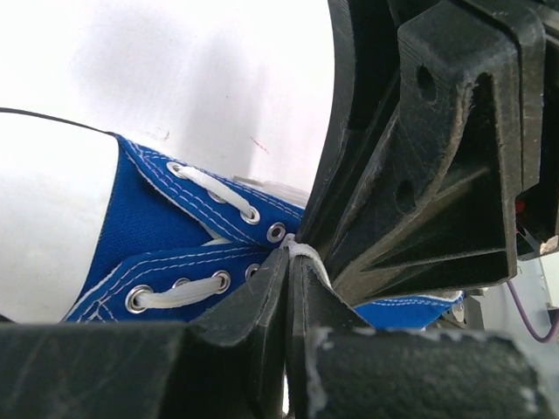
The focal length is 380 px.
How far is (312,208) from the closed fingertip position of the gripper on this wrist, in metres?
0.020

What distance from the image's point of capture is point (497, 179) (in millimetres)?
93

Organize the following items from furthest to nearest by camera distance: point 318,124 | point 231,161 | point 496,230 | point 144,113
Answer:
point 318,124
point 231,161
point 144,113
point 496,230

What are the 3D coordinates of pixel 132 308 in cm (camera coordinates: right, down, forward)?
(-4.9, 3.3, 12.9)

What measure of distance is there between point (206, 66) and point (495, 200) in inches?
7.55

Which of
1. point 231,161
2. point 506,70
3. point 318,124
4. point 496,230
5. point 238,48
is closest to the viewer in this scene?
point 506,70

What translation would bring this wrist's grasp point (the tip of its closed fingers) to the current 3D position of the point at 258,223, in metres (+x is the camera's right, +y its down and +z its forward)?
(-0.015, -0.012, 0.010)

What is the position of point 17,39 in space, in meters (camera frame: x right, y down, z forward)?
(-0.107, -0.070, 0.163)

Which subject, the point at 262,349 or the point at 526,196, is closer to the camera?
the point at 262,349

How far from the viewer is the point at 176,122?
20.8cm

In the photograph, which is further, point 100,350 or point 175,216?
point 175,216

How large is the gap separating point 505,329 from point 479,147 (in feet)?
1.652

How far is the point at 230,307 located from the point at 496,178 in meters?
0.074

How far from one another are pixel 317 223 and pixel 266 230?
2.4cm

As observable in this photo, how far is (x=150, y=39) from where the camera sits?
21.3 cm

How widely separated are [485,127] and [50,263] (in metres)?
0.145

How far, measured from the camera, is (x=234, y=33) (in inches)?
10.54

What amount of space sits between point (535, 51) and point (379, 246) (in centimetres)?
7.0

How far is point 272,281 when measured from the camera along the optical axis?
0.108 metres

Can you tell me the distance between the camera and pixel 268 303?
92mm

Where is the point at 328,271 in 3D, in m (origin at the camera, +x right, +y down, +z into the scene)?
(0.019, 0.023, 0.140)

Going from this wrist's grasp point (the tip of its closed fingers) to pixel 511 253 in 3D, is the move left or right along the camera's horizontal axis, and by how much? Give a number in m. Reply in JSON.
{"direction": "right", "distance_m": 0.070}

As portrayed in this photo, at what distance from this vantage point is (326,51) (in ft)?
1.180

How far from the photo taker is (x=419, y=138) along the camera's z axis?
0.090 m

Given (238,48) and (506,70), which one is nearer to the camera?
(506,70)

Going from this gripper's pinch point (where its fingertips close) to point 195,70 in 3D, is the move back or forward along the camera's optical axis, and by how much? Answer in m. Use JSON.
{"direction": "forward", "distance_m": 0.081}

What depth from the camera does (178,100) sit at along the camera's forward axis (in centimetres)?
21.4
